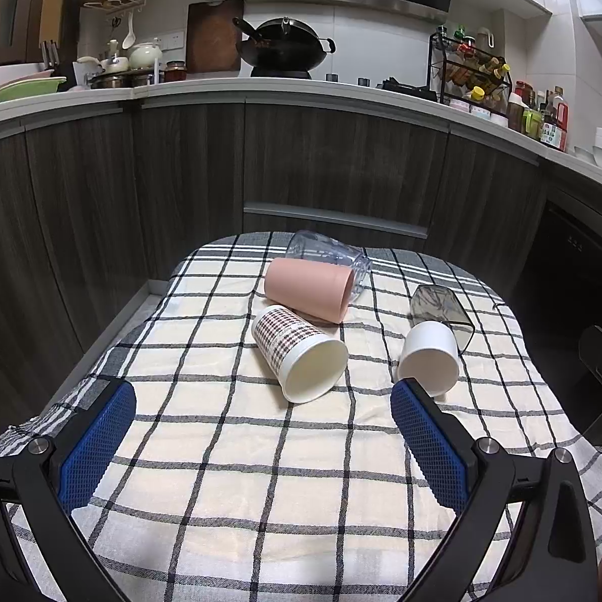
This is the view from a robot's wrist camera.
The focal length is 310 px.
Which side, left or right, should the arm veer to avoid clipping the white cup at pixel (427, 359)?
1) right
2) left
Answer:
2
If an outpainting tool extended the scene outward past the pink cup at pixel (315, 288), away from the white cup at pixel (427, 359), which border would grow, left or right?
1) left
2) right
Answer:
1
